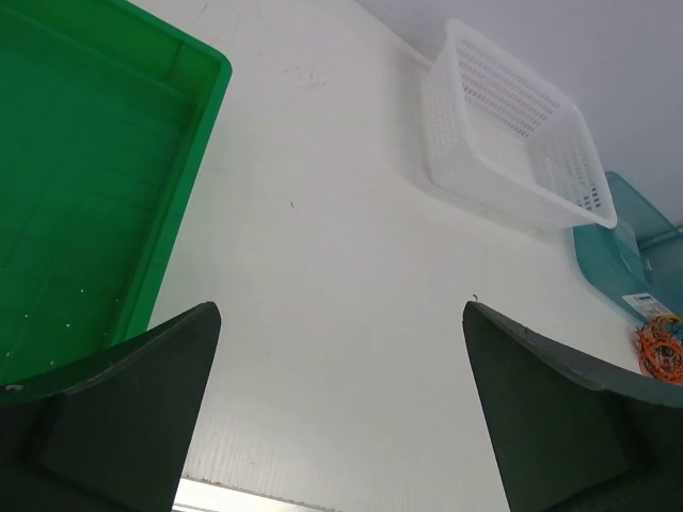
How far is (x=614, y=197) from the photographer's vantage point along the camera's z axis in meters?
0.877

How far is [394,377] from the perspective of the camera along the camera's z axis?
1.438 feet

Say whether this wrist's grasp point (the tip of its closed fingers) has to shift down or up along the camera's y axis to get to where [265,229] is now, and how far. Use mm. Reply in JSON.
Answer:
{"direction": "up", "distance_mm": 50}

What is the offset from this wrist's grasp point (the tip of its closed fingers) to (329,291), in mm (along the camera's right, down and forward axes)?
(-14, 13, 284)

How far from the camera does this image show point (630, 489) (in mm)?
65

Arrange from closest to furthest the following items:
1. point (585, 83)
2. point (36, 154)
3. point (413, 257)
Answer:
point (36, 154), point (413, 257), point (585, 83)

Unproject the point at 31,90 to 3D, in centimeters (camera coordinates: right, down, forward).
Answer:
(-26.1, -14.4, 34.6)

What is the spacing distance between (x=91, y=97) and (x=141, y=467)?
0.383m

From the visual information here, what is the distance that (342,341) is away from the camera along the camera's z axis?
0.420 meters

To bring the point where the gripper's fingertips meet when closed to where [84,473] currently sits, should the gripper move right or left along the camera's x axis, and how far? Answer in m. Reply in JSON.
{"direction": "left", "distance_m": 0.045}

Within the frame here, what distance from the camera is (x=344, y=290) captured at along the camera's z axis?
44.4 cm

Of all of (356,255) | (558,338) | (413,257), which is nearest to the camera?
(356,255)

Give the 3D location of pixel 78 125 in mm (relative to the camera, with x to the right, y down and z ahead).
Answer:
(-228, -118, 355)

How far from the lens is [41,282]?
0.300m

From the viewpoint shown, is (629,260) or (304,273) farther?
(629,260)

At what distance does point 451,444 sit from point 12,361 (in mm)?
400

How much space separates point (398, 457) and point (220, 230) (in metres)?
0.278

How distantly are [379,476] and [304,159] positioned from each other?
1.116ft

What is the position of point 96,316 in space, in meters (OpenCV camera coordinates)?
(-0.185, 0.040, 0.311)

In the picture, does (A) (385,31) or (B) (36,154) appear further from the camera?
(A) (385,31)

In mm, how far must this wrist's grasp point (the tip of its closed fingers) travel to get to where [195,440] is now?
234

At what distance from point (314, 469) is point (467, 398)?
21.2cm

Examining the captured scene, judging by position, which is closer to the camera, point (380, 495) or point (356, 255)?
point (380, 495)

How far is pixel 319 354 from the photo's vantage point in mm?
401

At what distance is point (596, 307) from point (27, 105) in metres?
0.824

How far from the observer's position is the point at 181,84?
412mm

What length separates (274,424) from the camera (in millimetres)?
355
